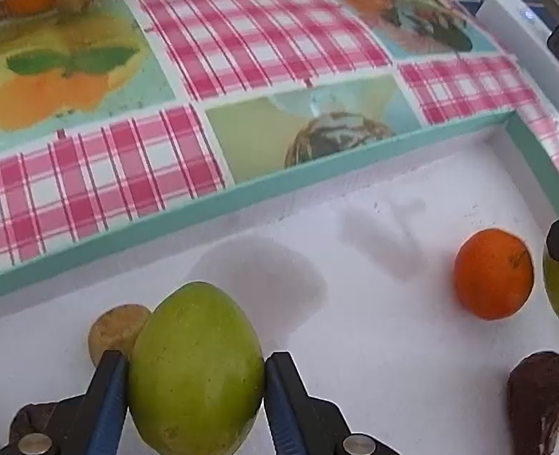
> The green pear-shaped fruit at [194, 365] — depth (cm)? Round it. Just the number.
10
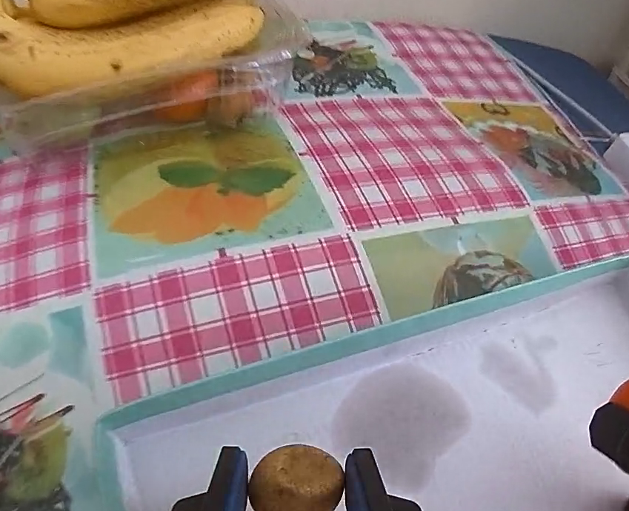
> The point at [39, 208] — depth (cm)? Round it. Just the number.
21
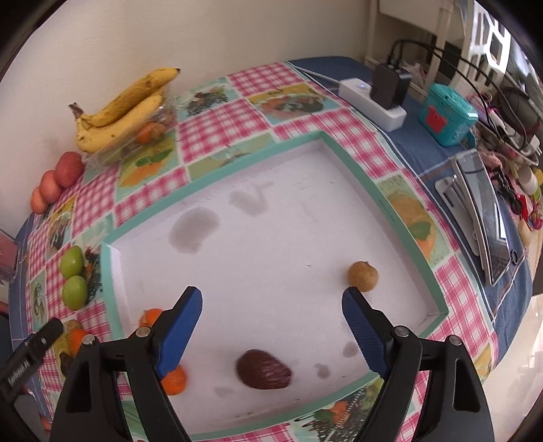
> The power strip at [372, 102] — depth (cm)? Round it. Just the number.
24
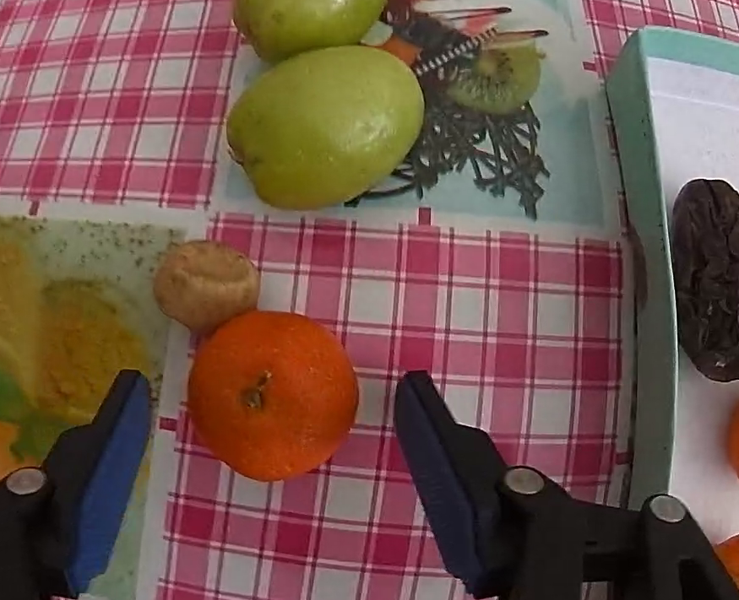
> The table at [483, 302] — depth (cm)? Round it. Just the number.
14
